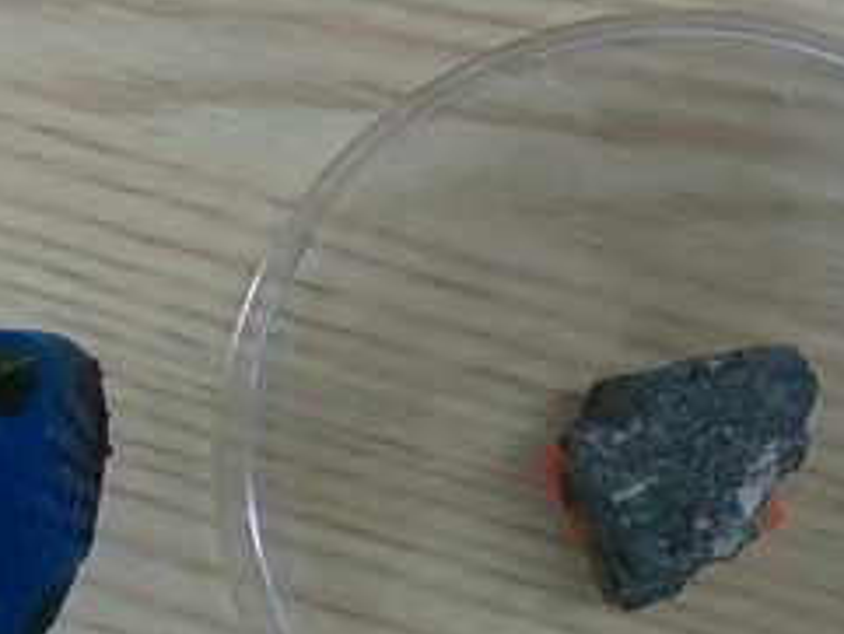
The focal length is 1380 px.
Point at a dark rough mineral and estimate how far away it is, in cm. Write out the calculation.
Location: (674, 450)
Opposite edges: (574, 512), (806, 422)
Span in pixels = sqrt((806 - 574)^2 + (512 - 422)^2) = 249 px
Real span: about 2.5 cm
Distance = focal length * real span / span in pixels = 1380 * 2.5 / 249 = 13.9 cm
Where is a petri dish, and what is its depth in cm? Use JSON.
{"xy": [625, 194], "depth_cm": 14.3}
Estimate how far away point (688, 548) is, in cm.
13.7
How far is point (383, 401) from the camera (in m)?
0.149
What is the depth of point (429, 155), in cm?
14.4
